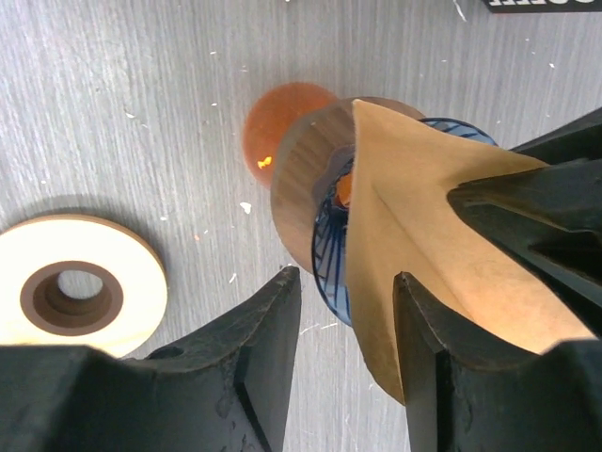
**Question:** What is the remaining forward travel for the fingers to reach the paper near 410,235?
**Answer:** about 1.5cm

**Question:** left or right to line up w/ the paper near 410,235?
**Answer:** right

